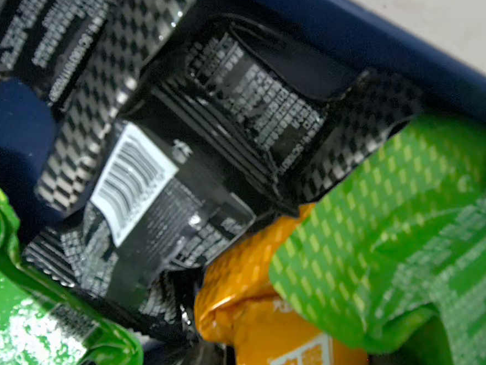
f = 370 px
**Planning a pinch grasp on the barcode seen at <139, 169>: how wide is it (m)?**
0.015 m

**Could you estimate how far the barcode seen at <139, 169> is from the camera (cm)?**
8.7 cm

